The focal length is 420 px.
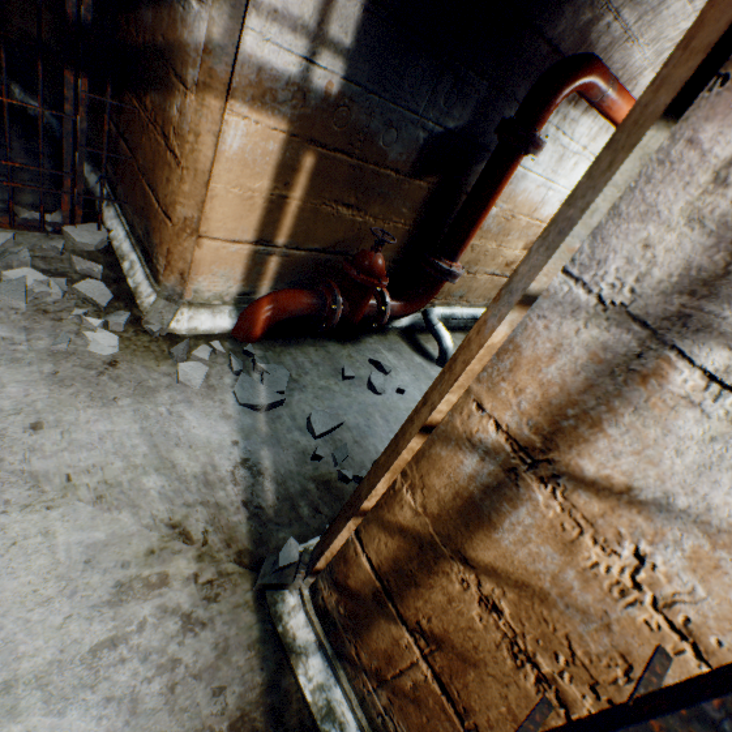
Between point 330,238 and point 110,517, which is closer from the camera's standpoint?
point 110,517

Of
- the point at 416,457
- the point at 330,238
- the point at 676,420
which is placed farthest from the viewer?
the point at 330,238

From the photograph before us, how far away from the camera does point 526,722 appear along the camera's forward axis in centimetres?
82

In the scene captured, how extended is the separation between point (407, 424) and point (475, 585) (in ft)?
1.44

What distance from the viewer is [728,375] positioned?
0.63 meters

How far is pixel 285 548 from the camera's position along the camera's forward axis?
5.35 feet

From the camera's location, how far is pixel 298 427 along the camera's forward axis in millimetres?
2434

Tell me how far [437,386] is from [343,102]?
1.88 m

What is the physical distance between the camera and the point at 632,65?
3.21 m

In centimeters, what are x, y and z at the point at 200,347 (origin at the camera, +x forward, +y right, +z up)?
(249, -99, 11)

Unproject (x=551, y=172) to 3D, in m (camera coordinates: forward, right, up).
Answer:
(3.70, 1.61, 1.68)

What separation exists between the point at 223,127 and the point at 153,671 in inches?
88.9

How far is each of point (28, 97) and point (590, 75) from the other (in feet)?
15.8

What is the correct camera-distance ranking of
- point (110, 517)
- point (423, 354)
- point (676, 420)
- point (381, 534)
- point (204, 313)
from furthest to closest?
point (423, 354) → point (204, 313) → point (110, 517) → point (381, 534) → point (676, 420)

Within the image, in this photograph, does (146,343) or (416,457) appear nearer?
(416,457)

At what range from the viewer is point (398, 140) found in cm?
261

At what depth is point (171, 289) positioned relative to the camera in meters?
2.51

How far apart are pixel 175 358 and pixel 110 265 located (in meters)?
0.99

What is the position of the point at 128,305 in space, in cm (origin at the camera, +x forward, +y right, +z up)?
(258, -148, 37)

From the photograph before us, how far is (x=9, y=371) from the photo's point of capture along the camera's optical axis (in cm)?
191

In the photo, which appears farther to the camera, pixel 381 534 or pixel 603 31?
pixel 603 31

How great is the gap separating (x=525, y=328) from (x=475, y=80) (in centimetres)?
244

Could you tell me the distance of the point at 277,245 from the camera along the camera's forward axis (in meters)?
2.66
